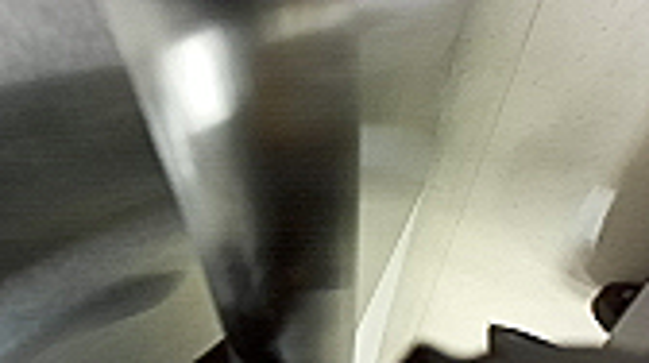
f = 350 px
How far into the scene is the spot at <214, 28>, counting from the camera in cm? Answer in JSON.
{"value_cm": 5}
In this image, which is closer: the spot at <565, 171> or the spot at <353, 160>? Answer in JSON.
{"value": "spot at <353, 160>"}
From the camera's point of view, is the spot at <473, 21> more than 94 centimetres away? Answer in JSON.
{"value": false}
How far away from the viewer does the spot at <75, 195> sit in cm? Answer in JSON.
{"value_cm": 9}
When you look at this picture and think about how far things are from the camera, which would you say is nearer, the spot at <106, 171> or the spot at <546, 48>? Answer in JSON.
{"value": "spot at <106, 171>"}
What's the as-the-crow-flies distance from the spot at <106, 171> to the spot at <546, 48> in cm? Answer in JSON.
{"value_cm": 78}
